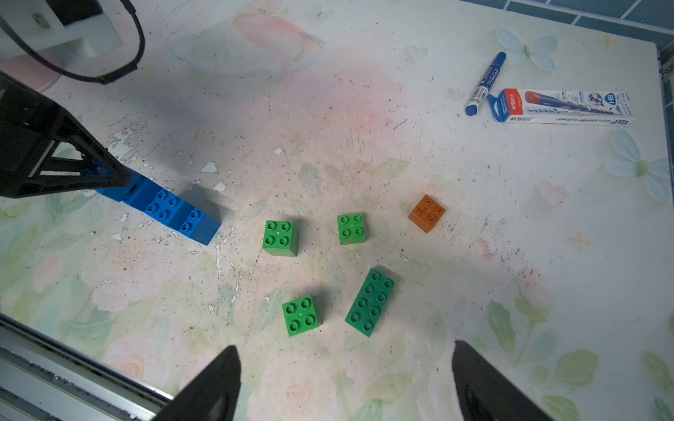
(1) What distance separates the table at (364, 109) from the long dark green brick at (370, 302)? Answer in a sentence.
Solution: The straight-line distance between the table at (364, 109) and the long dark green brick at (370, 302) is 10.5 in.
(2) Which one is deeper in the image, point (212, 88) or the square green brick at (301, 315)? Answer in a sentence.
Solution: Between the square green brick at (301, 315) and point (212, 88), the one lying at greater depth is point (212, 88).
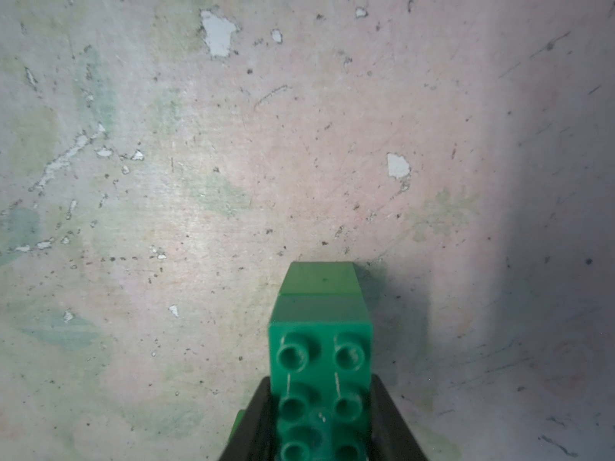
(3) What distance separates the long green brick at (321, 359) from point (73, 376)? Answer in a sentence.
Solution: The straight-line distance between the long green brick at (321, 359) and point (73, 376) is 6.8 in.
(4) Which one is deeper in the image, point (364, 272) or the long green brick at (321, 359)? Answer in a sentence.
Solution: Between the long green brick at (321, 359) and point (364, 272), the one lying at greater depth is point (364, 272).
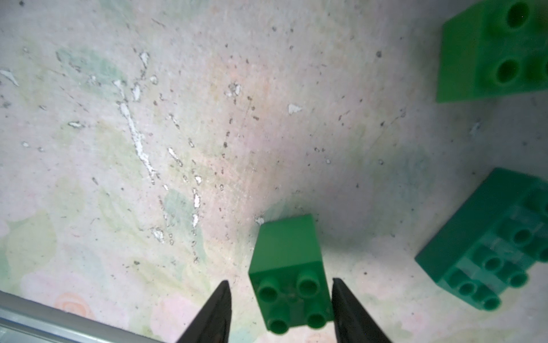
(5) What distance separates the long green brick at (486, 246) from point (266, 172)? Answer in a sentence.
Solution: The straight-line distance between the long green brick at (486, 246) and point (266, 172) is 4.4 in.
